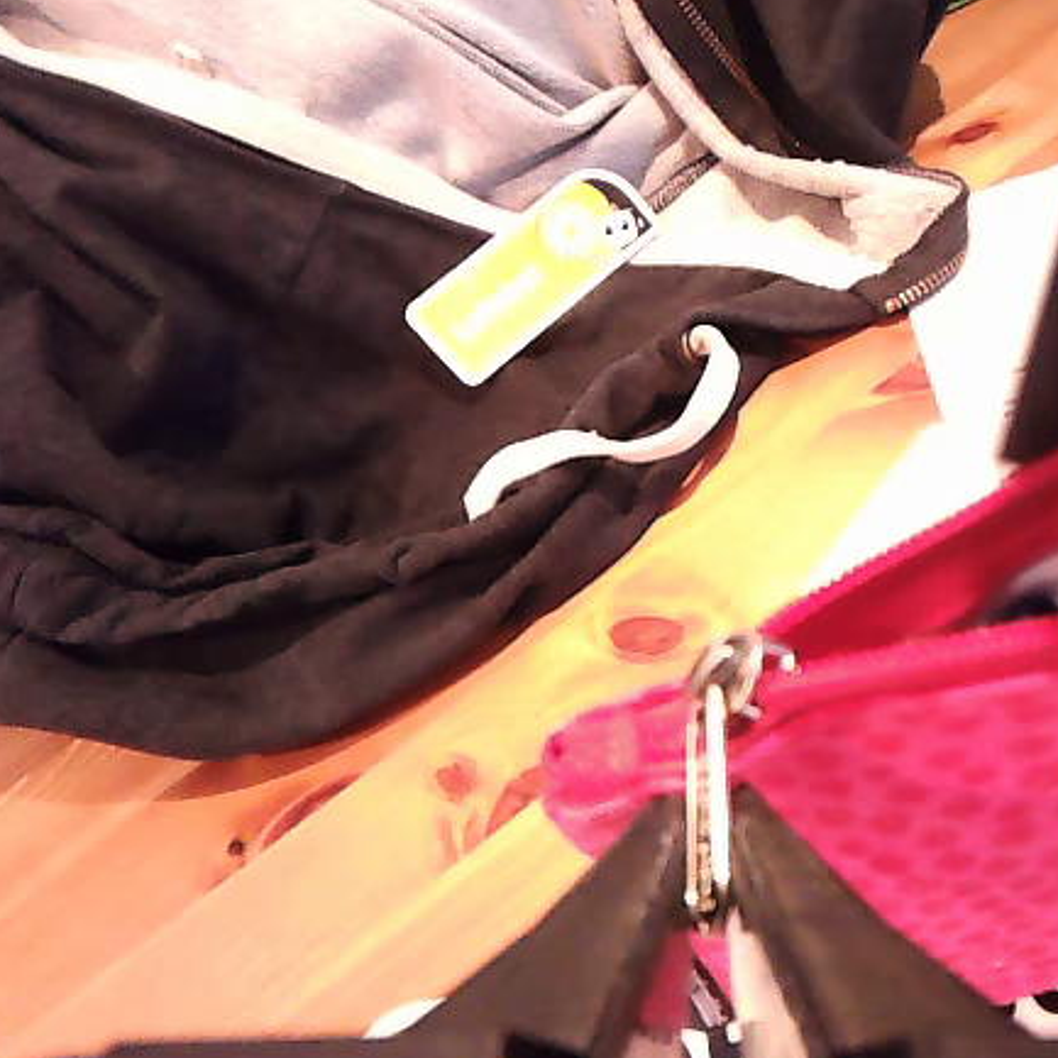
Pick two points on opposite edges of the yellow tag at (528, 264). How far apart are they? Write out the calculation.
Real span ≈ 3.4 cm
Endpoints: (504, 236), (566, 308)
Span in pixels = √((566 − 504)² + (308 − 236)²) = 95 px
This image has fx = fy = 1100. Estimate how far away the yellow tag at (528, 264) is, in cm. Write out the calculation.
Distance = focal length × real span / span in pixels = 1100 × 3.4 / 95 = 39.4 cm
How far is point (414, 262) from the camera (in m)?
0.394
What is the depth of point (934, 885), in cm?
15.9
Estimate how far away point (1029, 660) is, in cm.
12.1
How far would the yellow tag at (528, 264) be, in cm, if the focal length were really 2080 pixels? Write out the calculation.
Distance = focal length × real span / span in pixels = 2080 × 3.4 / 95 = 74.4 cm
